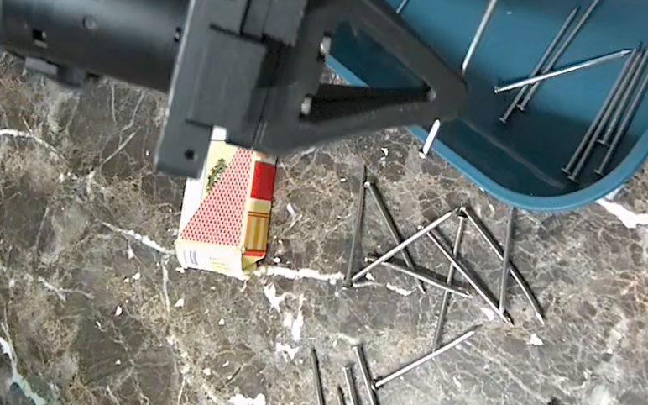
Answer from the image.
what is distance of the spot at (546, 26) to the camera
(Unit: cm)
29.9cm

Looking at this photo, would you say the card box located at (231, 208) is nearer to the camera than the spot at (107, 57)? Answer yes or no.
No

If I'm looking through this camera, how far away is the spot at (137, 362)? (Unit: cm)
47.7cm

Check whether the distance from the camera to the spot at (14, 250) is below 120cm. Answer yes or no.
Yes

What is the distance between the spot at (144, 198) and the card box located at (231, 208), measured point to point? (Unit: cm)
11.8cm

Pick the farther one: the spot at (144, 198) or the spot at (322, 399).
The spot at (144, 198)

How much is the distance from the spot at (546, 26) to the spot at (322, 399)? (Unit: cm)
25.0cm

